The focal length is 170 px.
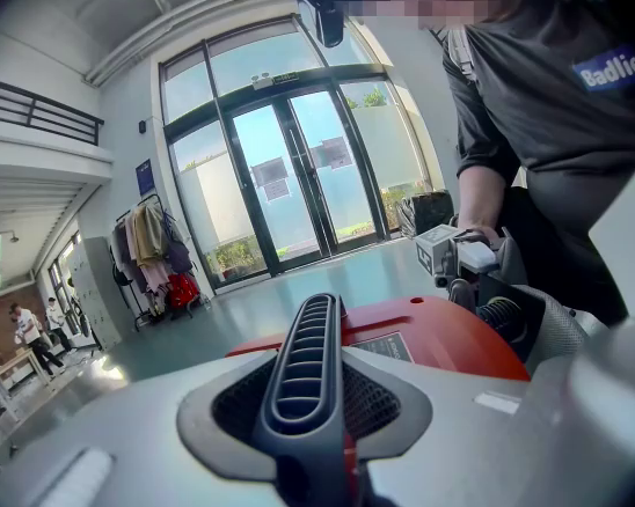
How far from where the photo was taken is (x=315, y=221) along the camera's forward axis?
2205 mm

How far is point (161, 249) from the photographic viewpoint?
142.7cm

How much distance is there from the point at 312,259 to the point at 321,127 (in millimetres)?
1741

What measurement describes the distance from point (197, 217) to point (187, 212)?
0.174 m

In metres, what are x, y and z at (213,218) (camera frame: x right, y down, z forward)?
(-1.363, -0.486, 2.072)

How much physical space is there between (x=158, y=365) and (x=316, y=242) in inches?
79.97

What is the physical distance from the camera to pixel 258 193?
208.2cm

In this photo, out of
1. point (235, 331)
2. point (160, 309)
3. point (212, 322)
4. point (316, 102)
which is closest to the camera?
point (235, 331)

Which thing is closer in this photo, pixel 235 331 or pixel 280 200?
pixel 235 331

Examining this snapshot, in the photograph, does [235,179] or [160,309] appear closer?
[160,309]

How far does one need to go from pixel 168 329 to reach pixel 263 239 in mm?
1509

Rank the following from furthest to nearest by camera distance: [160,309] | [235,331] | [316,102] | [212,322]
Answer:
[316,102], [160,309], [212,322], [235,331]

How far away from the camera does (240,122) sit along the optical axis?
1.891m

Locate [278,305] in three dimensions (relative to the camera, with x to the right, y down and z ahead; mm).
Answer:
(-313, 419, 1352)

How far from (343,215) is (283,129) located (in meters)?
1.373

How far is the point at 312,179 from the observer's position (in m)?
2.114

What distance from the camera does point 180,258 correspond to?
1556 mm

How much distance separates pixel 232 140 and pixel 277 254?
162.6 cm

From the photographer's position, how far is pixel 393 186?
2.232m

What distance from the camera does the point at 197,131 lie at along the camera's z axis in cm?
185.1

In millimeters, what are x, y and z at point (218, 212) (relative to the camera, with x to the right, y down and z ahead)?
(-1290, -557, 2067)

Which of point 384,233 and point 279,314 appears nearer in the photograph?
point 279,314

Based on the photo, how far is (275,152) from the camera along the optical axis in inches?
79.30
